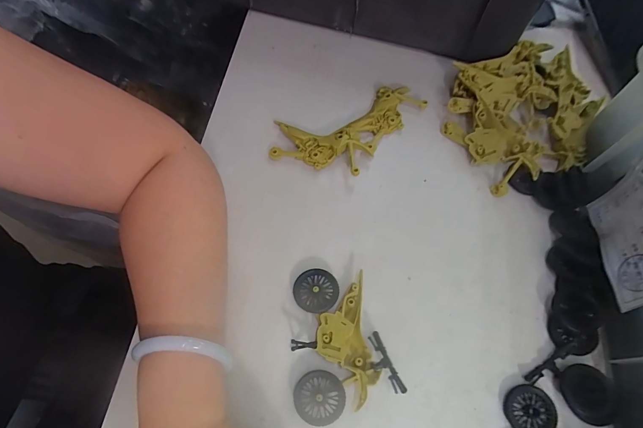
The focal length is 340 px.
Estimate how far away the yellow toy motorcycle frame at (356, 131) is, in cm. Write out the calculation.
Endpoints: (268, 156), (427, 104)
Real span ≈ 17.0 cm
Apparent span = √((427 − 268)² + (156 − 104)²) = 167 px
Depth = focal length × real span ÷ apparent span = 340 × 17.0 ÷ 167 = 34.6 cm
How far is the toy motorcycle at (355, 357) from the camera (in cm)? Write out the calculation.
Endpoints: (322, 269), (322, 426)
Real span ≈ 12.7 cm
Apparent span = 426 − 269 = 157 px
Depth = focal length × real span ÷ apparent span = 340 × 12.7 ÷ 157 = 27.5 cm
